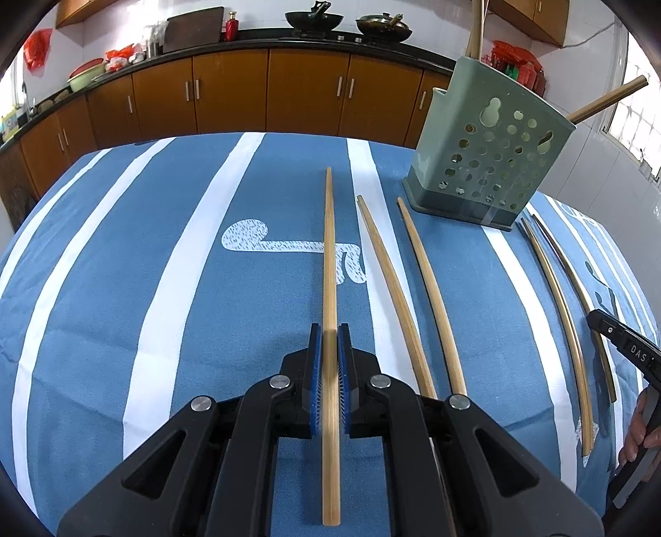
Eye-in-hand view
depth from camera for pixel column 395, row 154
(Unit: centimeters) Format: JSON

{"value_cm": 29.2}

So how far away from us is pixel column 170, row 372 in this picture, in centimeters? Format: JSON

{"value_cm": 10.4}

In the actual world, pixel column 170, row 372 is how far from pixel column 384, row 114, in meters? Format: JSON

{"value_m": 1.392}

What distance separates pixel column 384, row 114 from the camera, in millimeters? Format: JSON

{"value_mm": 1137}

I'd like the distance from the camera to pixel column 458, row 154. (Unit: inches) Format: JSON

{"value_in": 6.7}

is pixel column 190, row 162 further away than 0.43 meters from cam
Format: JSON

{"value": false}

